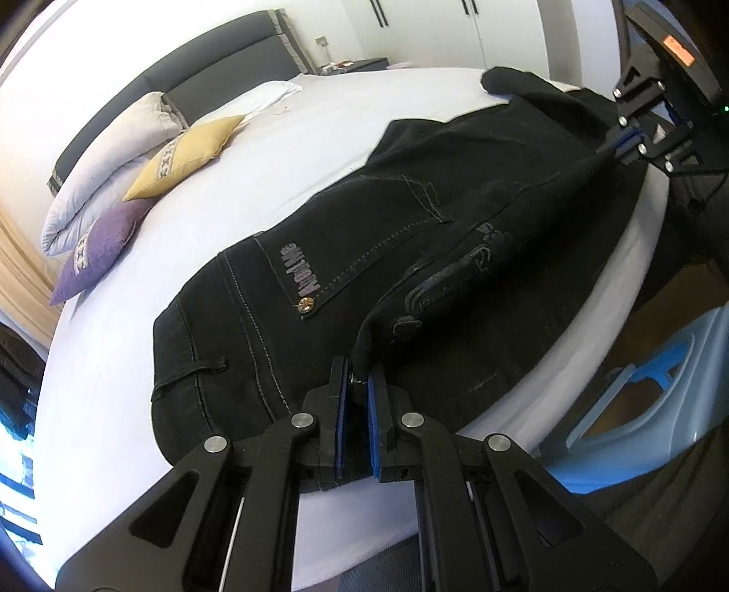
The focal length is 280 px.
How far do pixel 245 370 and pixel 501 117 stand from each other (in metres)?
0.37

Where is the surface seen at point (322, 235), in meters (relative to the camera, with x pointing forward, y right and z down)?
(0.194, -0.028, -0.044)

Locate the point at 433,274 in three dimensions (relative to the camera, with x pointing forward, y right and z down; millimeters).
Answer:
(130, 33, -11)

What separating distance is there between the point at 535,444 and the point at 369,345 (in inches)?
3.93

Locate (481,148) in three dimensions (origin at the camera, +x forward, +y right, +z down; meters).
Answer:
(0.225, 0.112, -0.141)

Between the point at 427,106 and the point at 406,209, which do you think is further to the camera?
the point at 427,106

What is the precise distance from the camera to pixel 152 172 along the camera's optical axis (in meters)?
0.70

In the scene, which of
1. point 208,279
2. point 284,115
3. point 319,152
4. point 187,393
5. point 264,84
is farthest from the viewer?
point 264,84

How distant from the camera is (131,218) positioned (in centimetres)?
61.6

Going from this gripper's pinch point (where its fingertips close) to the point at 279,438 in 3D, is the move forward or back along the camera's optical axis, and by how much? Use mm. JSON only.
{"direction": "back", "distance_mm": 60}

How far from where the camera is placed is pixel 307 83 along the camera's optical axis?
134.5 centimetres

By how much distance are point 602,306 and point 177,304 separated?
32.1 centimetres

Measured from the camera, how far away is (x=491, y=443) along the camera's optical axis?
6.8 cm

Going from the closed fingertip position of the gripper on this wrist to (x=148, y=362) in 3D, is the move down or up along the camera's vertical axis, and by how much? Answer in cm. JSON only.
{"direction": "down", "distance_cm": 3.8}

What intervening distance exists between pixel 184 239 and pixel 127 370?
9.12 inches

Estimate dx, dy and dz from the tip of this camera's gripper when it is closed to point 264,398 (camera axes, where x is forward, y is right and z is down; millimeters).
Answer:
(9, -53, 18)

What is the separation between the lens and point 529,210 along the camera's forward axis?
14.1cm

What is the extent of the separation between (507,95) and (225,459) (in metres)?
0.61

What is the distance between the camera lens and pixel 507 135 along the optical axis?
0.23 m

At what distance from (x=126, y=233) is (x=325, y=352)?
2.557 ft

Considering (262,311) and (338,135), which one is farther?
(338,135)

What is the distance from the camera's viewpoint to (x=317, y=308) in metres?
0.16

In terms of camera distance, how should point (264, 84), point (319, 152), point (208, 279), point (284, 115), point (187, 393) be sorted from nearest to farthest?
point (187, 393) → point (208, 279) → point (319, 152) → point (284, 115) → point (264, 84)

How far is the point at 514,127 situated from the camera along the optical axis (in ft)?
0.80

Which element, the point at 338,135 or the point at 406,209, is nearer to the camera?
the point at 406,209

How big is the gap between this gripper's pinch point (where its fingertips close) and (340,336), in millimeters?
28

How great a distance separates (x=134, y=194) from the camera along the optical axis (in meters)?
0.70
